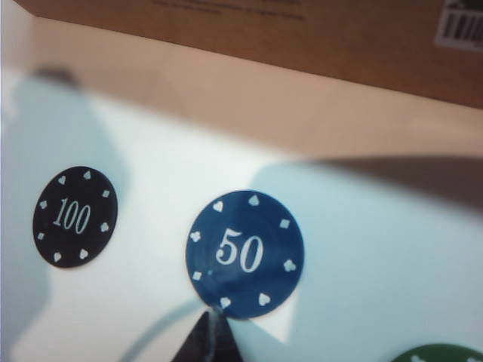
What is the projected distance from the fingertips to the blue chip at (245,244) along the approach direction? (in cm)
2.1 centimetres
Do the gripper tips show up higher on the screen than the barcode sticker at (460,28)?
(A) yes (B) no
(B) no
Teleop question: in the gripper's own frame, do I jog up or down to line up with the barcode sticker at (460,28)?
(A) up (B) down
(A) up
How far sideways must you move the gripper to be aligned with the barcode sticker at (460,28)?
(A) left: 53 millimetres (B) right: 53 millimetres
(B) right: 53 millimetres
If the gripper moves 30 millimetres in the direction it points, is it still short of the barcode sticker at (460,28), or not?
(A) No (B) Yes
(A) No
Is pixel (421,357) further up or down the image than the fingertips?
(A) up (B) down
(B) down
